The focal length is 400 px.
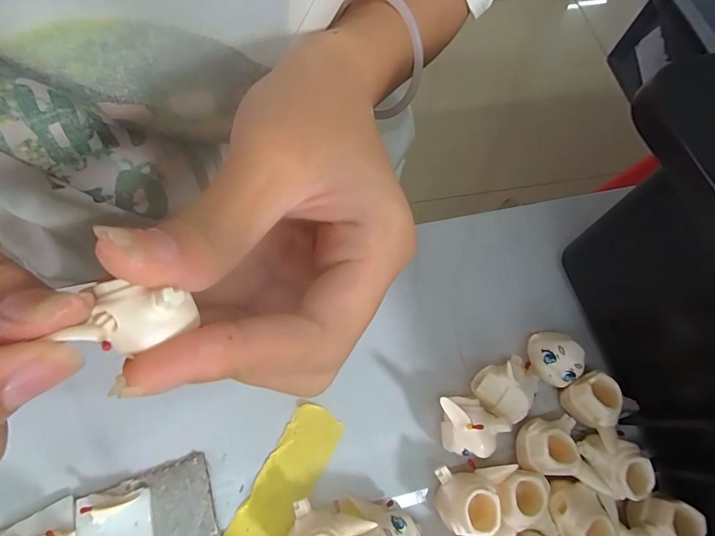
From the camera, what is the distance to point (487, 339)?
6.63 inches

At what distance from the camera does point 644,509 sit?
0.135 metres

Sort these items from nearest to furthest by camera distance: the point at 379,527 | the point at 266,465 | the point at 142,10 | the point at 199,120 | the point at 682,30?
the point at 379,527 < the point at 266,465 < the point at 142,10 < the point at 199,120 < the point at 682,30

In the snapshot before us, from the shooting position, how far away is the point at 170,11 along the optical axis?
0.552ft

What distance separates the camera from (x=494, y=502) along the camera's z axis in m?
0.128

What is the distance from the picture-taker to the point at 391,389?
0.158m

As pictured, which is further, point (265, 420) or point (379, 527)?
point (265, 420)

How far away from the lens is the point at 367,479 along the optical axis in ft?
0.481

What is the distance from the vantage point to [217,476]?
143 millimetres

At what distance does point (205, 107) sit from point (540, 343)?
188mm

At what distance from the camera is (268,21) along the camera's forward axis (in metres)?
0.173

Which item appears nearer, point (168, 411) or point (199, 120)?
point (168, 411)

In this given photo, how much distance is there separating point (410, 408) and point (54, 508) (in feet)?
0.416

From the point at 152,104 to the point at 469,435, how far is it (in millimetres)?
201

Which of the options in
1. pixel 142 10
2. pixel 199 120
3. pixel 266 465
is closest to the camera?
pixel 266 465

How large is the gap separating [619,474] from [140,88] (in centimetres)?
24.8

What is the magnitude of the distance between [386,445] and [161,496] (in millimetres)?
80

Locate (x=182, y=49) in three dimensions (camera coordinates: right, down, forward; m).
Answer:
(-0.079, -0.098, 0.180)

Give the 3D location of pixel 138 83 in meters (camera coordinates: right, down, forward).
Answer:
(-0.101, -0.085, 0.184)

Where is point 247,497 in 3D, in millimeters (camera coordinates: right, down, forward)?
(-39, 81, 142)

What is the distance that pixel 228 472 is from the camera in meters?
0.144

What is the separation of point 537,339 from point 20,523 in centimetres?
19.0
